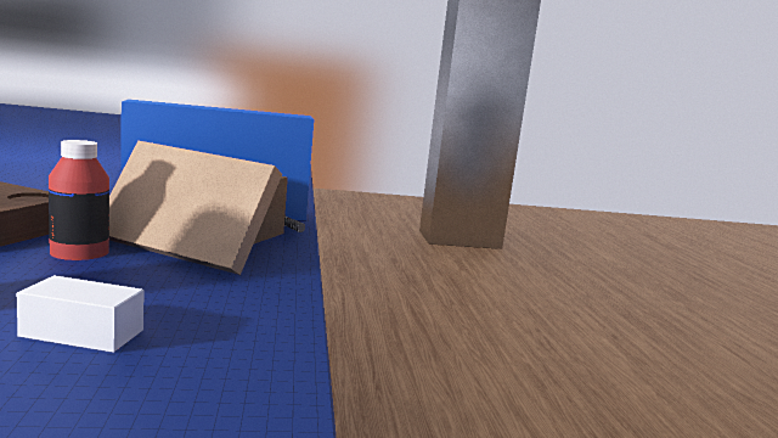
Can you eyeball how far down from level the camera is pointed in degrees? 13
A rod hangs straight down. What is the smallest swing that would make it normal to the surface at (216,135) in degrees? 90
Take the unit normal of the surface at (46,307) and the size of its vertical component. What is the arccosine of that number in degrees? 90
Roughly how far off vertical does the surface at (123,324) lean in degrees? 0
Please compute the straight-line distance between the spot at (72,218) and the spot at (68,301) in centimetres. 18.8
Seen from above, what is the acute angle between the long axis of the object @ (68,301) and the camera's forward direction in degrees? 84
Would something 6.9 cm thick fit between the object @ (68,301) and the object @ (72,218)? yes
